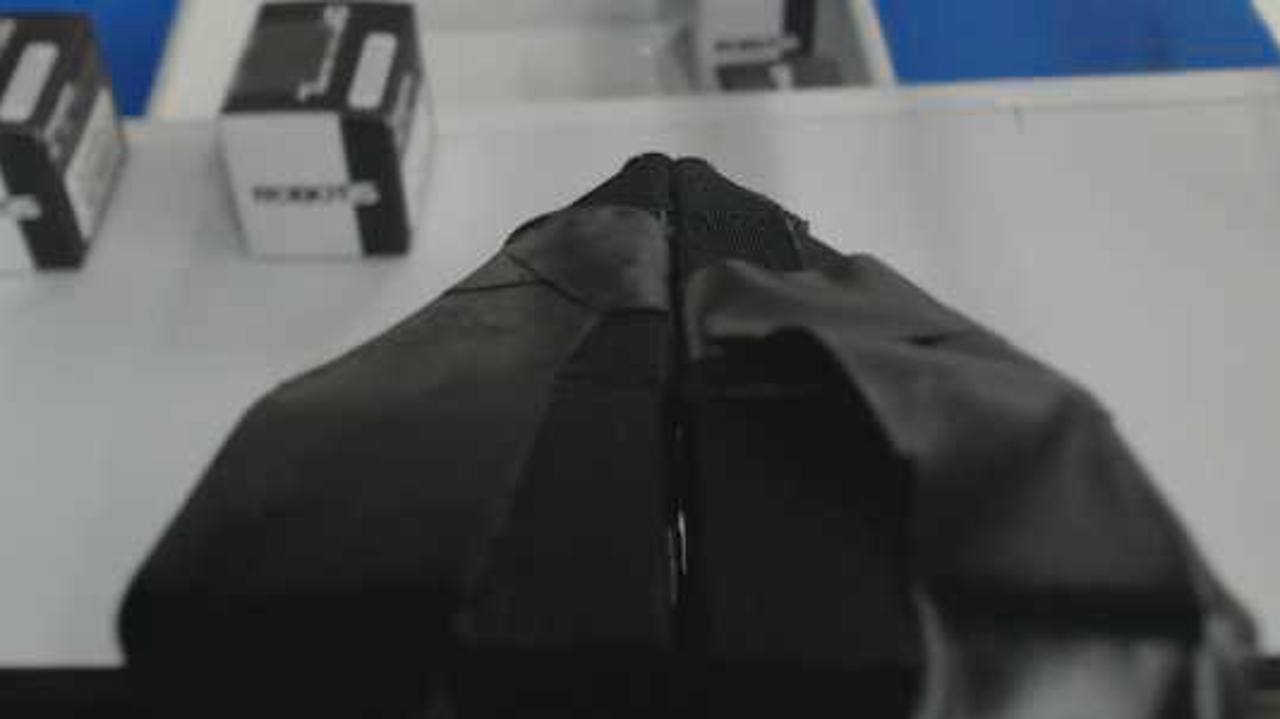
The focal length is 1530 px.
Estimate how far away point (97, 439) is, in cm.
41.1
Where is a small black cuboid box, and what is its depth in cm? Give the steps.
Location: (41, 135)
Opposite edges: (43, 15), (43, 269)
Span in pixels = 269 - 15 = 254 px
Real span: about 7.6 cm
Depth = focal length * real span / span in pixels = 1530 * 7.6 / 254 = 45.8 cm
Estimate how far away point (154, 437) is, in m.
0.41
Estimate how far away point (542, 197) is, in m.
0.49
